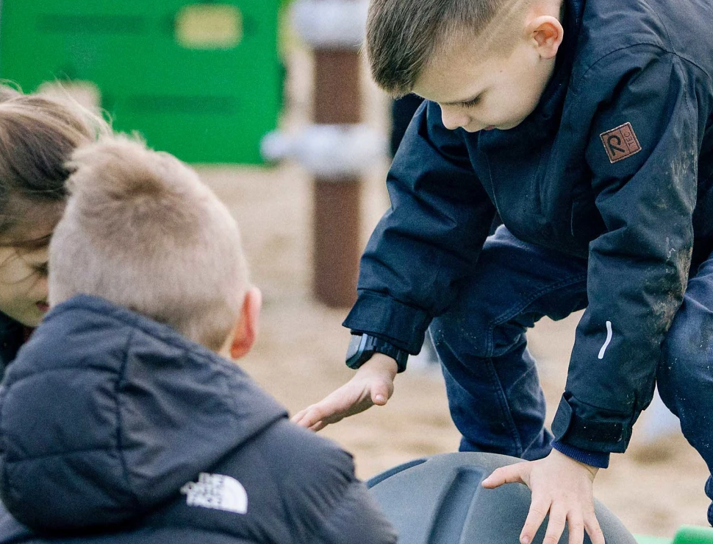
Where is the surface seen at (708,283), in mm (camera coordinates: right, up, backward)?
(432, -14, -4264)

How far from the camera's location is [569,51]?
168 inches

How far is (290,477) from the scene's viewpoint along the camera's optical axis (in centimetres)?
330

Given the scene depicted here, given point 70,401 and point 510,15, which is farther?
point 510,15

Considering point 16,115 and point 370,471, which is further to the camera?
point 370,471

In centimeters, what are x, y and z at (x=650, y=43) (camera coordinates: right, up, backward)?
(35, 27, -417)

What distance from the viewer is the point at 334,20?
11.3m

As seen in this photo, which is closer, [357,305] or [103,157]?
[103,157]

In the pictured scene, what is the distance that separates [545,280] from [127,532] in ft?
5.17

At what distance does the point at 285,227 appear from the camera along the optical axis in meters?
14.4

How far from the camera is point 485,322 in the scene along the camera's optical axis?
4796 millimetres

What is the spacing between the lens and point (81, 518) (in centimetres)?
322

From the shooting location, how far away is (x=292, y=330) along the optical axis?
11357mm

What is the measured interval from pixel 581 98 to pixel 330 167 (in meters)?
7.39

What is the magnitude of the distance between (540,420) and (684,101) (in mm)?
1047

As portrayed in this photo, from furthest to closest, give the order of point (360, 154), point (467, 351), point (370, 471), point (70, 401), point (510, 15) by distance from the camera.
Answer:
1. point (360, 154)
2. point (370, 471)
3. point (467, 351)
4. point (510, 15)
5. point (70, 401)

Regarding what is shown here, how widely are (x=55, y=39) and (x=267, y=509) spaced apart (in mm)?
8291

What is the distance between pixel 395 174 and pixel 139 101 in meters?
6.78

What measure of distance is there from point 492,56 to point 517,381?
1.01m

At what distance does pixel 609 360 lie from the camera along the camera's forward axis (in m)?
4.08

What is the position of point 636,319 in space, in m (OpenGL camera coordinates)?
(0.33, -0.05, -4.06)

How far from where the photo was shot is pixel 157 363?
3246 mm

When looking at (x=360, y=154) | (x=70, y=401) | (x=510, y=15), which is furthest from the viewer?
(x=360, y=154)
